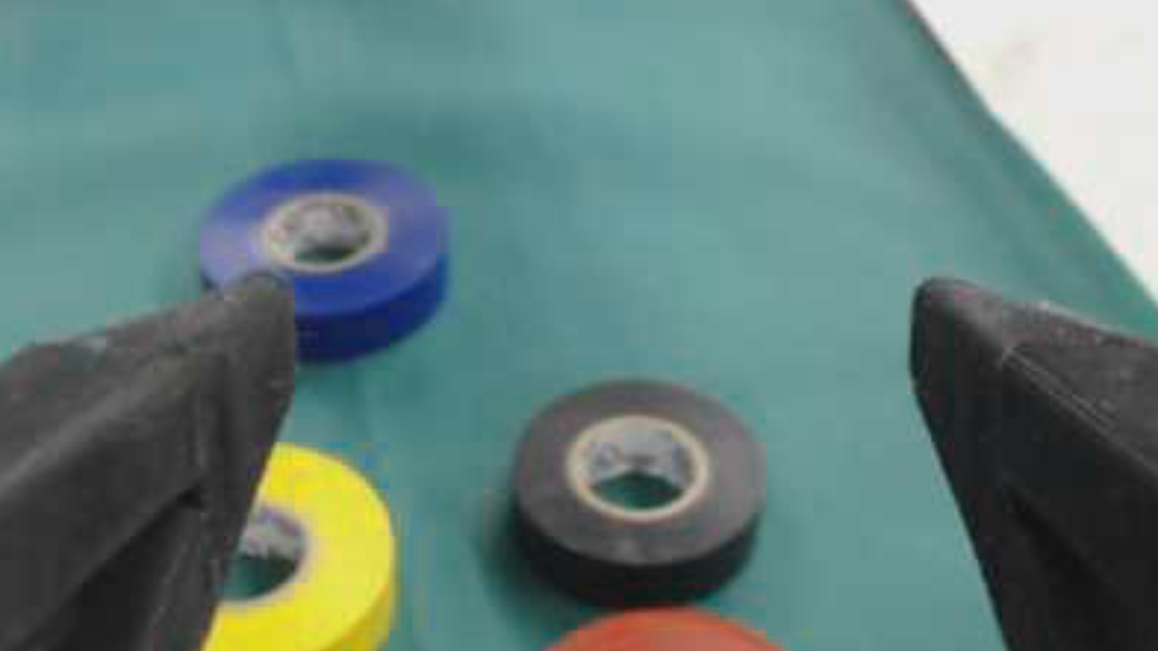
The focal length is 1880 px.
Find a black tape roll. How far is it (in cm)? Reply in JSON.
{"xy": [602, 549], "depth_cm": 46.9}
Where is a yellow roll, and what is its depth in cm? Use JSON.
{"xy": [287, 649], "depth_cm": 44.3}
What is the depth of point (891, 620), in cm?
47.9
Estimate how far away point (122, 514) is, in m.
0.121
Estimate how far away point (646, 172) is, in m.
0.625
